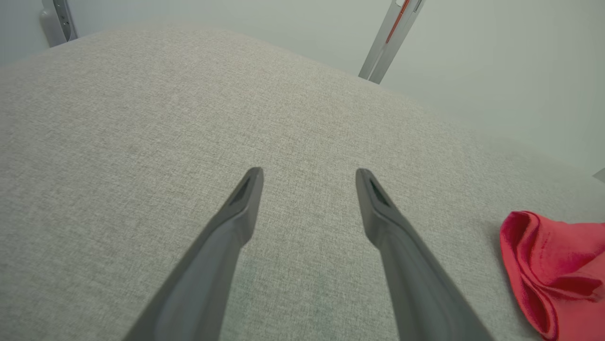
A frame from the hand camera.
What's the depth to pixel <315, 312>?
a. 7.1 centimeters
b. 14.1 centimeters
b
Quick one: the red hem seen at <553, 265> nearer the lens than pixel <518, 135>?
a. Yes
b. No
a
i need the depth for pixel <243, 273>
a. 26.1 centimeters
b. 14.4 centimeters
b
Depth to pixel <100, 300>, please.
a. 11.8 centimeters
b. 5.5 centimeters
a
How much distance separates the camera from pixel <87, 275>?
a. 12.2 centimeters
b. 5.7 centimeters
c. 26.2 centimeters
a
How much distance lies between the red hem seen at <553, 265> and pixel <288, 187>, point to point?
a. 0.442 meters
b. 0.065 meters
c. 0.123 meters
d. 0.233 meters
d
